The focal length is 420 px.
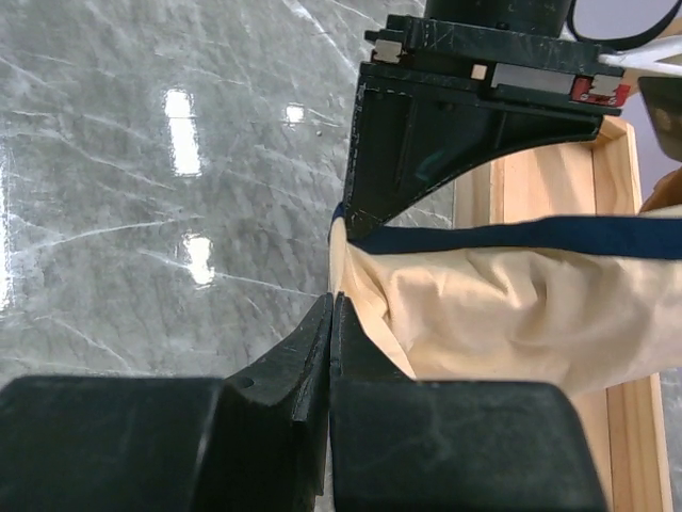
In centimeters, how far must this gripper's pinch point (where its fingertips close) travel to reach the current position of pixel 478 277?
6.7

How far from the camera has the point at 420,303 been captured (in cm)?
17.8

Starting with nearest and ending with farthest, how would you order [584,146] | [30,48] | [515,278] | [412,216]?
[515,278]
[30,48]
[412,216]
[584,146]

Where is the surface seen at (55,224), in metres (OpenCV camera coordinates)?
(-0.181, -0.018, 0.255)

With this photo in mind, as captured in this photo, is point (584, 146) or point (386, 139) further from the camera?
point (584, 146)

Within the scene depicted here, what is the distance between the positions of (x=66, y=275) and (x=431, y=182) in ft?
0.73

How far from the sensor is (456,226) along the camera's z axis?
0.40 metres

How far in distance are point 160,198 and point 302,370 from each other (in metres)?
0.24

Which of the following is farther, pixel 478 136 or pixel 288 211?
pixel 288 211

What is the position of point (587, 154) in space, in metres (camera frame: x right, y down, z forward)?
(0.308, -0.129, 0.537)

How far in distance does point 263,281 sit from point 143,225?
0.293ft

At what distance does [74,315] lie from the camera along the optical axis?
0.817ft

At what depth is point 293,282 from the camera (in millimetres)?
318

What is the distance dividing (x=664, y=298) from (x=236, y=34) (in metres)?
0.34

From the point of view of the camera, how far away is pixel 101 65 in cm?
28.9

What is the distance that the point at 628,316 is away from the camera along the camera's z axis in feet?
0.52

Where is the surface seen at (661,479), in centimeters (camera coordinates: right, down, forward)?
(29.3, 21.2, 39.0)

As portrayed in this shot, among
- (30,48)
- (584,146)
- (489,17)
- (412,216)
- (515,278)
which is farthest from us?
(584,146)

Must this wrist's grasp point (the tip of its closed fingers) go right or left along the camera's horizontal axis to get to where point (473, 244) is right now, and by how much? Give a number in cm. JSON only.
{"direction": "right", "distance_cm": 6.1}

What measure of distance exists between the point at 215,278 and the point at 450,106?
0.647 ft

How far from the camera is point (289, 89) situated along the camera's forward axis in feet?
1.17

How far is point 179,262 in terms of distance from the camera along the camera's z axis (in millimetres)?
284

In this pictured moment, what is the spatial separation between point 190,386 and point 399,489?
0.02 metres

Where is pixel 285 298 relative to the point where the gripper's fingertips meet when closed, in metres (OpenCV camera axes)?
(-0.043, 0.014, 0.164)

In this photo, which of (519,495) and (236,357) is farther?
(236,357)

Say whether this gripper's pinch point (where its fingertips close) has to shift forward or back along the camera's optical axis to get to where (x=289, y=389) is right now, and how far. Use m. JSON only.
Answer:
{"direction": "back", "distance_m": 0.079}

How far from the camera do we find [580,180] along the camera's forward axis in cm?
51.6
